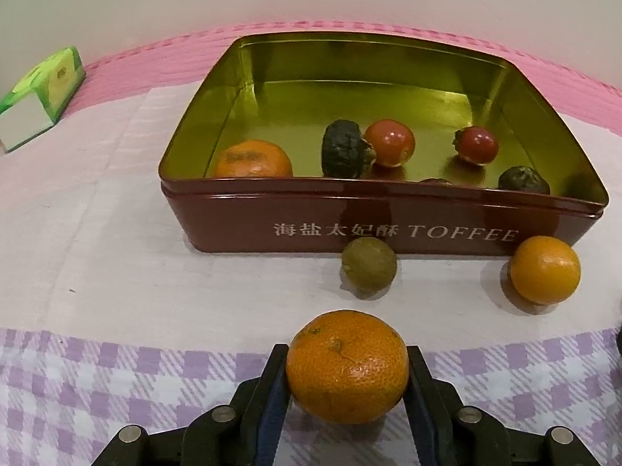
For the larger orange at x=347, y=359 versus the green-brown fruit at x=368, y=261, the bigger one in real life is the larger orange.
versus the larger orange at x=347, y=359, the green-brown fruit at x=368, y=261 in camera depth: farther
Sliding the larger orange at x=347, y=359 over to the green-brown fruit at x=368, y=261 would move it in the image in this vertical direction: up.
